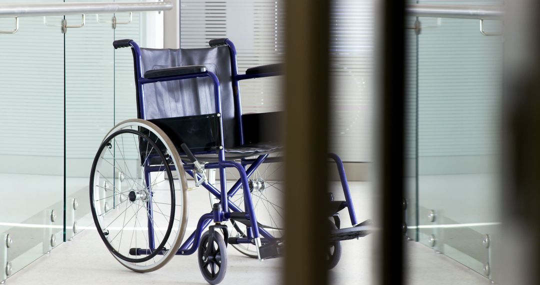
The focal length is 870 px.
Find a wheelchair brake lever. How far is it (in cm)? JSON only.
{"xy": [196, 165], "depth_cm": 309.6}
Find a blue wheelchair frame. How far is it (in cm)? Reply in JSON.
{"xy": [221, 160], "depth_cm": 309.5}
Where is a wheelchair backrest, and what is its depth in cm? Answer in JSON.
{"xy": [192, 87], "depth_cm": 358.1}
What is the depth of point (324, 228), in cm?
136.2
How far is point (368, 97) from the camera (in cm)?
137.5
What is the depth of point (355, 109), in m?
1.376
